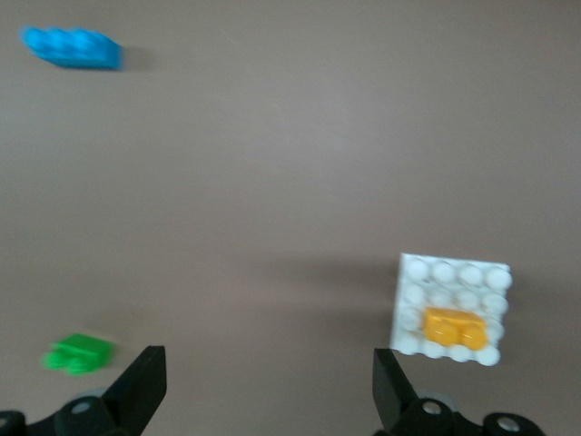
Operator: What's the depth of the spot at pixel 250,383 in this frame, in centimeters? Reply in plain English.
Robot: The camera sees the spot at pixel 250,383 at a depth of 49.5 cm.
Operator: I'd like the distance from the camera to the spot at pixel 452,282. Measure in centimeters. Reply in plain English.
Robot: Looking through the camera, the spot at pixel 452,282 is about 43.2 cm away.
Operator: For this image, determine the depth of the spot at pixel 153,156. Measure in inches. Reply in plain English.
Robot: The camera is separated from the spot at pixel 153,156 by 18.9 in.
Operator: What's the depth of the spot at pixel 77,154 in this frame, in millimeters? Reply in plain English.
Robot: The depth of the spot at pixel 77,154 is 497 mm.
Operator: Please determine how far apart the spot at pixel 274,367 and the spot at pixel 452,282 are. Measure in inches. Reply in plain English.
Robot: The spot at pixel 274,367 and the spot at pixel 452,282 are 10.3 in apart.
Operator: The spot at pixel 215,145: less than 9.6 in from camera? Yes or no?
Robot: No
